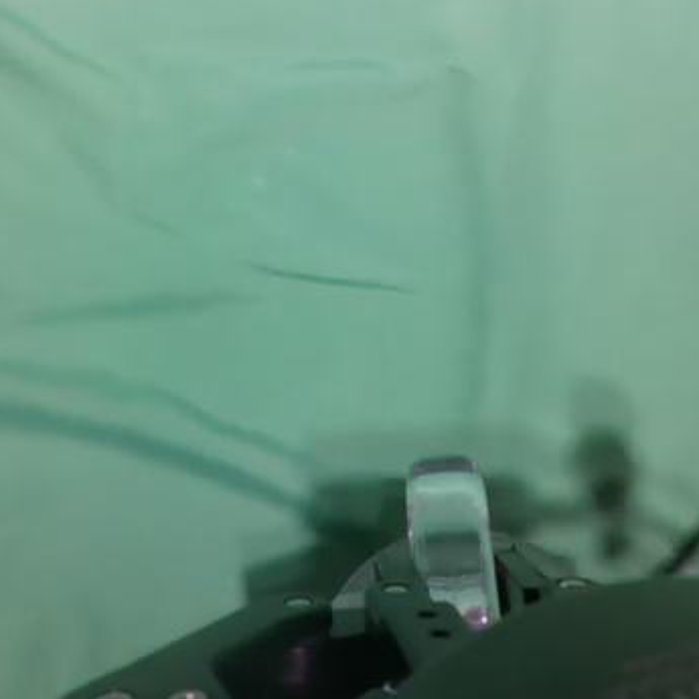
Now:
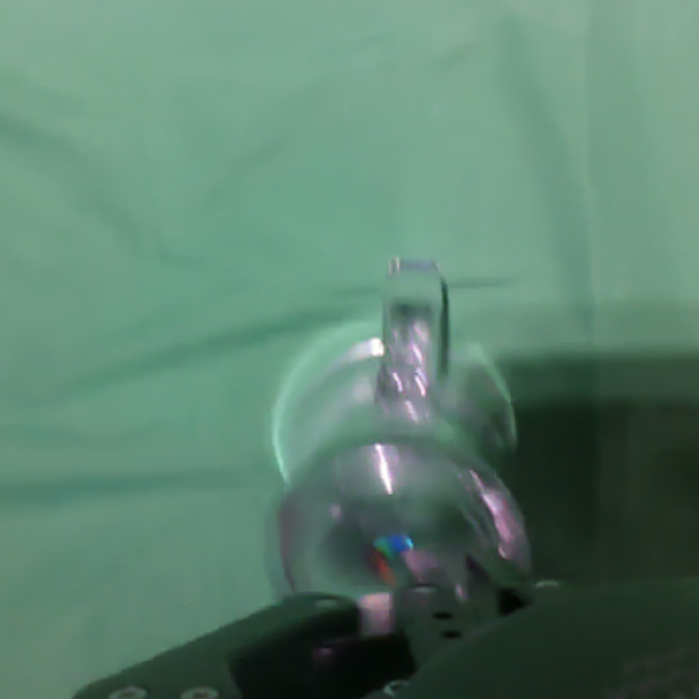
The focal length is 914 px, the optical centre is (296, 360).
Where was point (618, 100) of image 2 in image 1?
[538, 157]
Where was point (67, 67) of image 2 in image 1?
[79, 35]
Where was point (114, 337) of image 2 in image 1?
[74, 279]
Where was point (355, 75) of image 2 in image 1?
[329, 93]
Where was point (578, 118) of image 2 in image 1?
[504, 165]
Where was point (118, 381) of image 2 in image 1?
[70, 321]
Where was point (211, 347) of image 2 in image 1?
[161, 304]
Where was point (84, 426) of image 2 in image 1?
[29, 356]
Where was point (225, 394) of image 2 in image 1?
[166, 348]
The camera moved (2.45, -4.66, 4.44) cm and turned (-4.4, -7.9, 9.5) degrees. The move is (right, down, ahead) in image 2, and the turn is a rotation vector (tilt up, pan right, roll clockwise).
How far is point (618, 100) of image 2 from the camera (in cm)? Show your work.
Same point in image 1: (538, 157)
Lens distortion: small
Corrected for the turn = (538, 157) rotated by (4.4, 7.9, -9.5) degrees = (639, 20)
Shift in y = 20 − 100 = -80 px
Pixels from centre = 20 − 360 = -340 px
Depth = (focal length × move down − pixels from centre × move ahead) / shift = (914 × (-4.66) − (-340) × 4.44) / (-80) = (-4259.24 − (-1509.6)) / (-80) = -2749.64 / (-80) = 34.4 cm
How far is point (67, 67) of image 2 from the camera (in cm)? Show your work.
Same point in image 1: (79, 35)
Lens distortion: small
Corrected for the turn = (79, 35) rotated by (4.4, 7.9, -9.5) degrees = (148, -6)
Shift in x = 148 − 67 = 81 px
Pixels from centre = 148 − 296 = -148 px
Depth = (focal length × move right − pixels from centre × move ahead) / shift = (914 × 2.45 − (-148) × 4.44) / 81 = (2239.3 − (-657.12)) / 81 = 2896.42 / 81 = 35.8 cm
